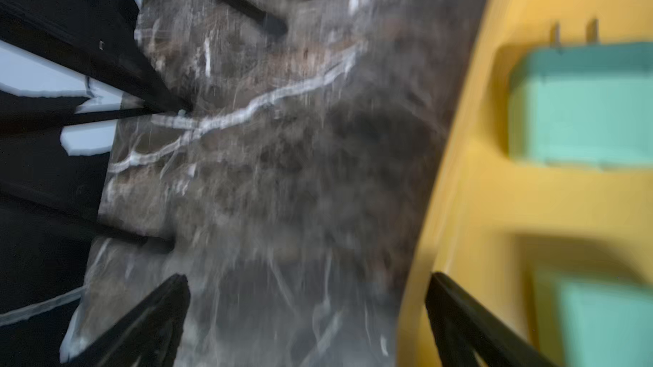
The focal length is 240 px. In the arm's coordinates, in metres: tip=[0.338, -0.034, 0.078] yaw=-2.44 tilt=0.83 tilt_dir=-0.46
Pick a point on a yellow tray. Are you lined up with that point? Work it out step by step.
Yellow tray: at (508, 212)
Spot straight below the gripper: (345, 261)
Gap right in the picture ≈ 0.087 m
Gap up in the picture ≈ 0.026 m
Picture right, in the arm's axes = (cos(yaw), sin(yaw)) = (cos(-2.44), sin(-2.44)) = (-0.764, -0.645)
Picture up, in the arm's axes = (-sin(yaw), cos(yaw)) = (0.645, -0.764)
Move = gap right × picture right + gap up × picture up = 0.087 × (-0.764, -0.645) + 0.026 × (0.645, -0.764) = (-0.050, -0.076) m
Goal = tip + move = (0.338, -0.034) + (-0.050, -0.076) = (0.288, -0.110) m
Distance to move = √((-0.050)² + (-0.076)²) = 0.091 m
Lined up (within 0.02 m)? 0.091 ≥ 0.02, so no
